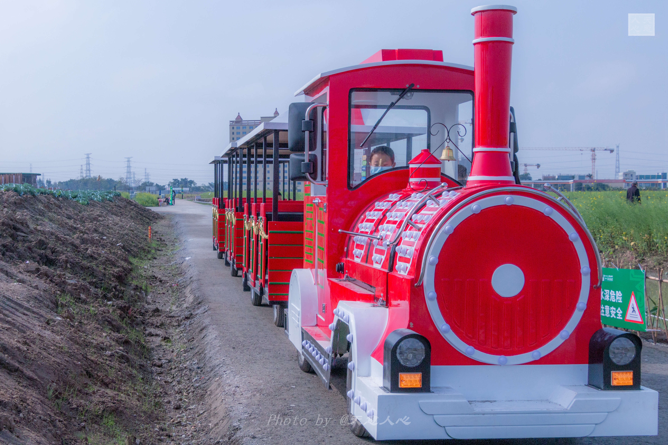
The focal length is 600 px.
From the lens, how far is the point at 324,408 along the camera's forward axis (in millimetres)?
4891

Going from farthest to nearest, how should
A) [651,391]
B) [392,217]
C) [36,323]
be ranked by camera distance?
1. [36,323]
2. [392,217]
3. [651,391]

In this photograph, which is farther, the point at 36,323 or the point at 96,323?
the point at 96,323

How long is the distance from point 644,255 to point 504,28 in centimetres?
1110

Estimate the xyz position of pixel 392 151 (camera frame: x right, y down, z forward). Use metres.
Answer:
(0.51, -0.62, 5.23)

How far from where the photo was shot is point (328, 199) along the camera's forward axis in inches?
201

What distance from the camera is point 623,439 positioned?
168 inches

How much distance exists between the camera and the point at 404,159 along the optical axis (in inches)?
208

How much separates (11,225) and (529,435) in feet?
30.2

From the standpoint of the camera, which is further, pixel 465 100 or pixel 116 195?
pixel 116 195

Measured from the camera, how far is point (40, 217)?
13211 millimetres

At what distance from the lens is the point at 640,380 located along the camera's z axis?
342cm

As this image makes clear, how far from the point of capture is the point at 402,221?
403 centimetres

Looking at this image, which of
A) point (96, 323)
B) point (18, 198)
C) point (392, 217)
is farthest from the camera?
point (18, 198)

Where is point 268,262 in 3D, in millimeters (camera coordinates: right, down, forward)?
(-884, 547, 8086)

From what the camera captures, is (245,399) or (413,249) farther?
(245,399)

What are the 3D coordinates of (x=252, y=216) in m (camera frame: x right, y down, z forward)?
(-1.36, -0.10, 9.98)

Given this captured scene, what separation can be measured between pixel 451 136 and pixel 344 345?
212 cm

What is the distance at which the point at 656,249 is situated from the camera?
42.8ft

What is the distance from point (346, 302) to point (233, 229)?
893 centimetres

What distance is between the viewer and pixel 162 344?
326 inches

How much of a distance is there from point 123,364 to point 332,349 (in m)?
3.11

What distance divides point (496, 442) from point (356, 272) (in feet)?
5.19
